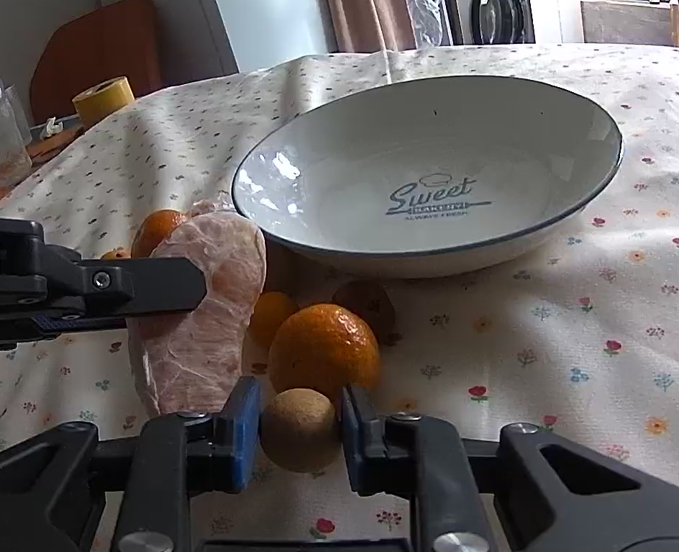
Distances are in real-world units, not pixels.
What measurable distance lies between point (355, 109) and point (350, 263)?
0.557ft

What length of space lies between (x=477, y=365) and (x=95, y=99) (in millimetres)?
600

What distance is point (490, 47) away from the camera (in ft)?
1.665

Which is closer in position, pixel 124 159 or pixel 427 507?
pixel 427 507

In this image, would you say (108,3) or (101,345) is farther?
(108,3)

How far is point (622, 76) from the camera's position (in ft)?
1.231

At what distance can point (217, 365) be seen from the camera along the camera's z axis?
0.164 metres

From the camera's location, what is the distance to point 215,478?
0.088m

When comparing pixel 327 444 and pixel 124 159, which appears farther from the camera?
pixel 124 159

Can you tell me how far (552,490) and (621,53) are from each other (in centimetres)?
50.5

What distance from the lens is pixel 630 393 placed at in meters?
0.161

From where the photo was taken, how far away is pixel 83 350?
24.2 centimetres

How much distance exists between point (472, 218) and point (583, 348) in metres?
0.096

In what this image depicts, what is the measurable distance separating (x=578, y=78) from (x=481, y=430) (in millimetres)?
349

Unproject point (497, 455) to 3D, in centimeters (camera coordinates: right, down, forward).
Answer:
(2.8, 3.2, 8.9)

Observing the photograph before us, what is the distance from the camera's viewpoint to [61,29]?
1189 millimetres

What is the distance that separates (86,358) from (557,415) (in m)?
0.208

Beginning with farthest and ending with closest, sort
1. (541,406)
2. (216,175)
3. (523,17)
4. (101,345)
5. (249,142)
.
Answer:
(523,17) > (249,142) > (216,175) > (101,345) > (541,406)

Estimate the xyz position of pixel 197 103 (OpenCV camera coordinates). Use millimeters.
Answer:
(-162, -197, 579)

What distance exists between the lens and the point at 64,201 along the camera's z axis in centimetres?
42.2

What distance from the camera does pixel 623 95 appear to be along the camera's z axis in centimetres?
34.7

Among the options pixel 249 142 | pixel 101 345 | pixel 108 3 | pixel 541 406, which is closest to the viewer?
pixel 541 406

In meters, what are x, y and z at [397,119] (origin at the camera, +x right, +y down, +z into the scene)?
(0.039, -0.101, 0.339)
